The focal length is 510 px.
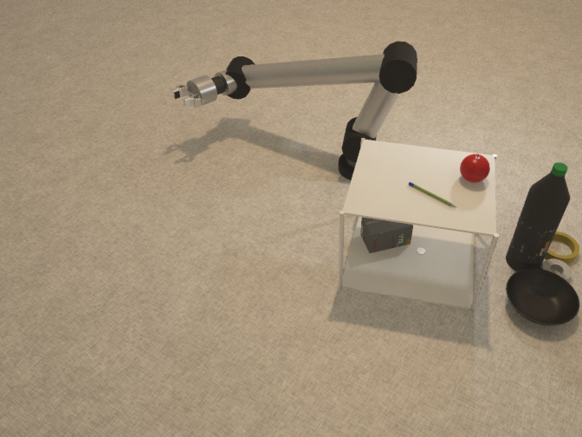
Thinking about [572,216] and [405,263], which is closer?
[405,263]

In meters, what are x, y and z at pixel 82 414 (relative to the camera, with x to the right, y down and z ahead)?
(-0.423, 0.399, 1.075)

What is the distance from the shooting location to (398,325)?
117.6cm

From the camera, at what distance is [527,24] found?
2281 millimetres

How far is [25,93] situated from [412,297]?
1.663m

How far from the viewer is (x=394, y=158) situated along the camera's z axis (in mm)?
1211

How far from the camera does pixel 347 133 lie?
148.7 centimetres

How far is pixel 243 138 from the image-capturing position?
1.742 metres

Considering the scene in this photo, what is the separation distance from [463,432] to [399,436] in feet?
0.419

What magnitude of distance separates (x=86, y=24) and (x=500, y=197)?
79.79 inches

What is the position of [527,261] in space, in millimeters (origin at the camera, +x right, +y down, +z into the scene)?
(585, 106, 1230)

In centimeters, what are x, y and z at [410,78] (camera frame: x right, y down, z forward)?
(30.6, -35.8, 129.0)

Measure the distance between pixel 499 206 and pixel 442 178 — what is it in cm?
38.9

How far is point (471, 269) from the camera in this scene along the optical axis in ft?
4.184

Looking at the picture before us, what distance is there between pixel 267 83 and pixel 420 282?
0.755 m

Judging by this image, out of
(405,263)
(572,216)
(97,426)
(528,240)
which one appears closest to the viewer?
(97,426)

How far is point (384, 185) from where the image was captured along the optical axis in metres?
1.141

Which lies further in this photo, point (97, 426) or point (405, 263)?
point (405, 263)

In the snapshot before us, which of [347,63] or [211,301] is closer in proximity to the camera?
[211,301]

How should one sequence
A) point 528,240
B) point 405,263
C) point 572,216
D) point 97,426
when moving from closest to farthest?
point 97,426 < point 528,240 < point 405,263 < point 572,216

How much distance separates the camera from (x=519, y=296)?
3.962ft

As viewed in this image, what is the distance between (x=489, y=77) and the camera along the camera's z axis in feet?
6.426
